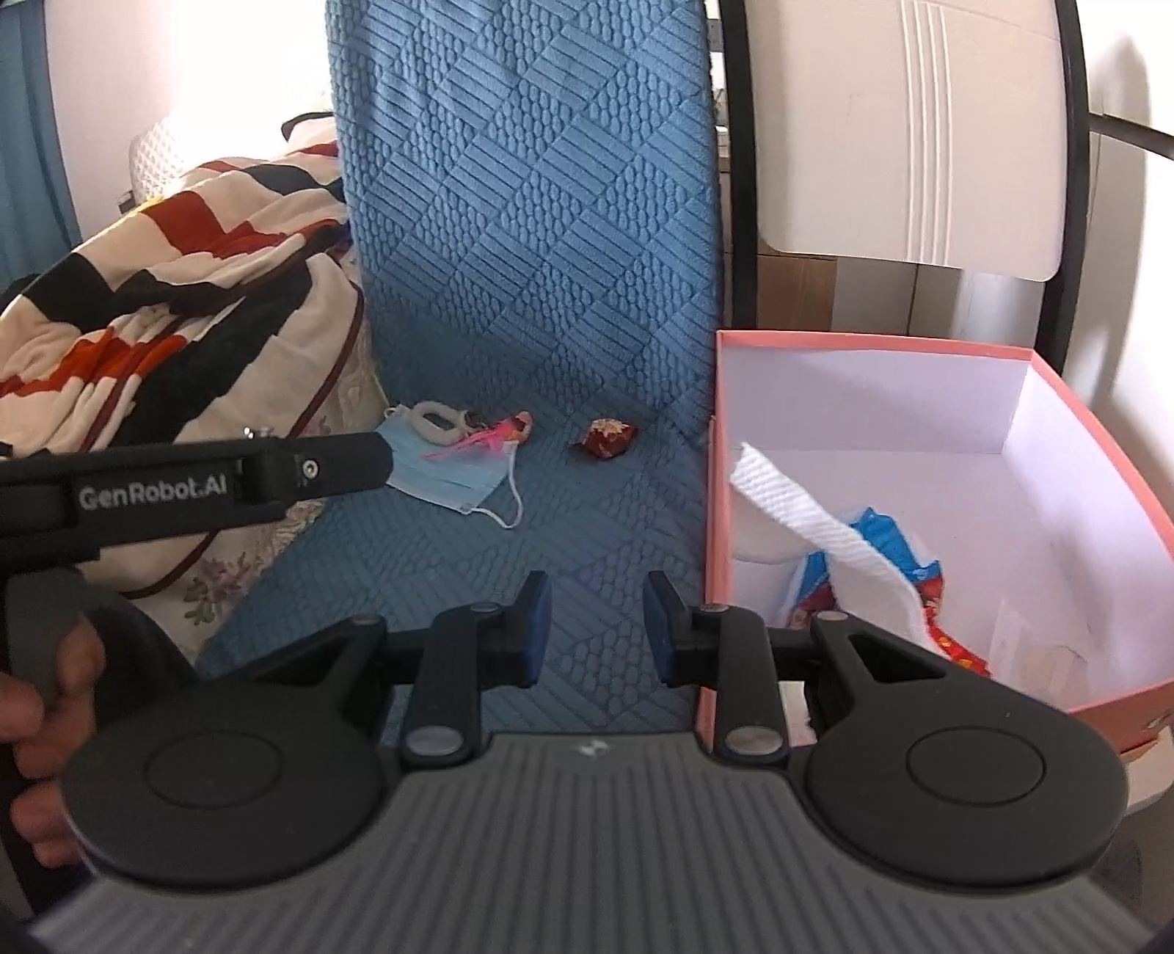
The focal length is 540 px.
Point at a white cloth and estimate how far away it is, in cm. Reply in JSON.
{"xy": [823, 529], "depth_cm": 23.2}
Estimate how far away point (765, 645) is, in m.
0.08
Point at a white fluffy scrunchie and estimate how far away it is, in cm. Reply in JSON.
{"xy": [440, 423], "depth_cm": 55.9}
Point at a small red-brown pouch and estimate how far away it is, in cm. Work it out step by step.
Pixel: (605, 439)
Edges: (595, 458), (617, 419)
Apparent size = sqrt((617 - 595)**2 + (458 - 419)**2) = 45 px
True size ~ 4.0 cm
Distance = focal length * true size / apparent size = 540 * 4.0 / 45 = 48.0 cm
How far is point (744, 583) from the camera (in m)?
0.36
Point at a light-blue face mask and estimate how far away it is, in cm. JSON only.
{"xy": [456, 472], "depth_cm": 49.4}
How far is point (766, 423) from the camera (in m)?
0.46
